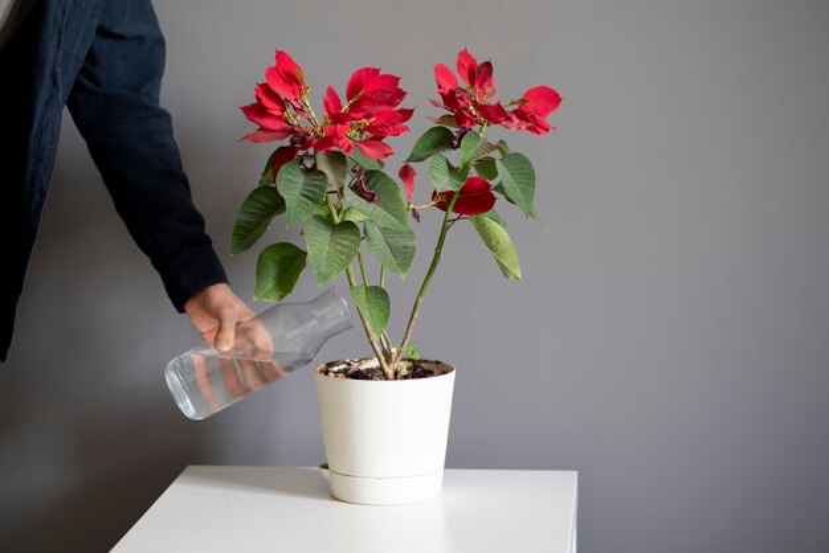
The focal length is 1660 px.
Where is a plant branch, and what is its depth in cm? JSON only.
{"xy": [363, 316], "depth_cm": 197.9}
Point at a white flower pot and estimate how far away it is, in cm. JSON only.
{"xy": [384, 437], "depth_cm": 199.0}
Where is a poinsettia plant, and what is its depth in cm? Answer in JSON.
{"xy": [370, 196], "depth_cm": 194.5}
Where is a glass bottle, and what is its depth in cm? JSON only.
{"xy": [254, 355], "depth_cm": 204.0}
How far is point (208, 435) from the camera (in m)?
2.359
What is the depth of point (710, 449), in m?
2.243
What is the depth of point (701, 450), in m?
2.246
